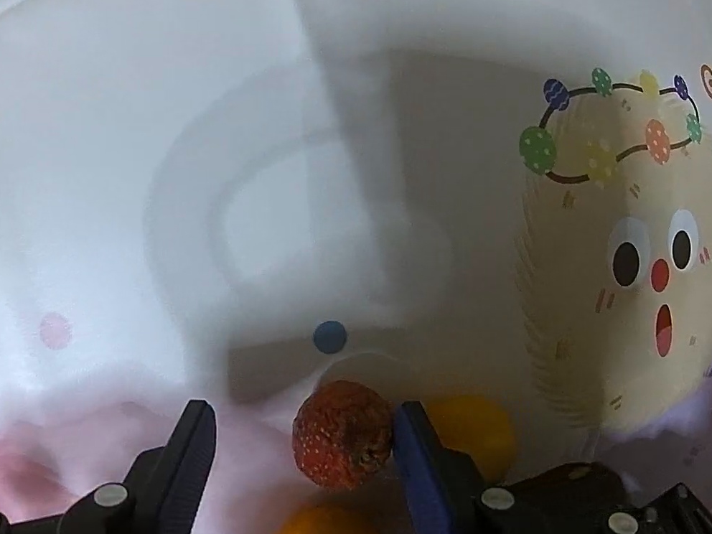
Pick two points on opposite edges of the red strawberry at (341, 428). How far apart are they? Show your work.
Real size ≈ 3.3 cm
Edges: (339, 490), (344, 380)
Size in pixels = √((344 - 339)² + (490 - 380)²) = 110 px
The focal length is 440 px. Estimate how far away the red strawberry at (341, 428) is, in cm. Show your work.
Depth = focal length × real size / size in pixels = 440 × 3.3 / 110 = 13.2 cm
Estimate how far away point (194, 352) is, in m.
0.135
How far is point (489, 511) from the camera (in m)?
0.073
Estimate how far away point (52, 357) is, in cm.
13.1
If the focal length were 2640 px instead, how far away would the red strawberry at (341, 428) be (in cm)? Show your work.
Depth = focal length × real size / size in pixels = 2640 × 3.3 / 110 = 79.2 cm
